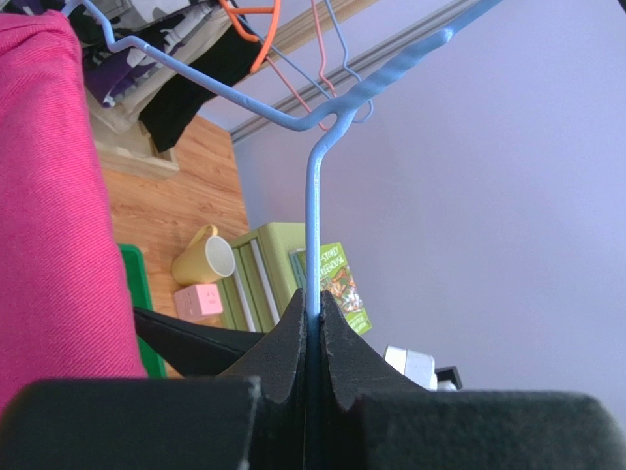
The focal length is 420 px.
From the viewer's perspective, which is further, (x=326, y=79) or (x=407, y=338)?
(x=326, y=79)

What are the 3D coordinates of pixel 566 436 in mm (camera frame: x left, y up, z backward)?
(-18, -15, -30)

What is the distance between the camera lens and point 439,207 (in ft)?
3.054

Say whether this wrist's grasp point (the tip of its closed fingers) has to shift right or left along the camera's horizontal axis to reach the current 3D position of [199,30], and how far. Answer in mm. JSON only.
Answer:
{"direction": "left", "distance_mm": 149}

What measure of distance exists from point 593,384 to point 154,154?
931 millimetres

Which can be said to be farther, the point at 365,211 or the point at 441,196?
the point at 365,211

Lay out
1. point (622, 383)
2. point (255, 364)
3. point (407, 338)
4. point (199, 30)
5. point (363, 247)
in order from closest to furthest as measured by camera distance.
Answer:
point (255, 364)
point (199, 30)
point (622, 383)
point (407, 338)
point (363, 247)

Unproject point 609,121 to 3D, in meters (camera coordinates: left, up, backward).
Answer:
(-0.562, 0.215, -0.792)

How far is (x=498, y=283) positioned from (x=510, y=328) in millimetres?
91

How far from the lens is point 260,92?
3.637 ft

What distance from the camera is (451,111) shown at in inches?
37.36

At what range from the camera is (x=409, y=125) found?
99.5 centimetres

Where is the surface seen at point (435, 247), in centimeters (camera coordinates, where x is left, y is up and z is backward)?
(-26.8, -2.7, -92.1)

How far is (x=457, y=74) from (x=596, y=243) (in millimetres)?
464

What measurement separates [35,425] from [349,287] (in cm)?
87.5

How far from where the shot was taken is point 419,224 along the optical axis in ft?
3.106

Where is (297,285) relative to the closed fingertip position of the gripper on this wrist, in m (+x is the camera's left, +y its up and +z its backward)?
(0.031, -0.079, -0.687)

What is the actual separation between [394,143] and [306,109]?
28.3 cm

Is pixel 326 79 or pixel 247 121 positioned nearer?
pixel 326 79

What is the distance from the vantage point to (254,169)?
1191 millimetres

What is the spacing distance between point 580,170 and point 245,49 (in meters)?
0.658

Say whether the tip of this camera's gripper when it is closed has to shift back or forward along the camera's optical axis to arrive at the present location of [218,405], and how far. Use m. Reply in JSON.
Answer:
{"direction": "back", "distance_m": 0.117}

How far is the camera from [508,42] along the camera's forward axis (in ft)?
2.982

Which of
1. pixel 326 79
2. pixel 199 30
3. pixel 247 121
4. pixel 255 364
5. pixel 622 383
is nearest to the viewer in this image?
pixel 255 364

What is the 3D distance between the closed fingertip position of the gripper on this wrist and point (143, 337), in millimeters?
148

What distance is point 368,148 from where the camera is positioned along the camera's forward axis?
103.9 cm

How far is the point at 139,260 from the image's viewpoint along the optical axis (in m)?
0.680
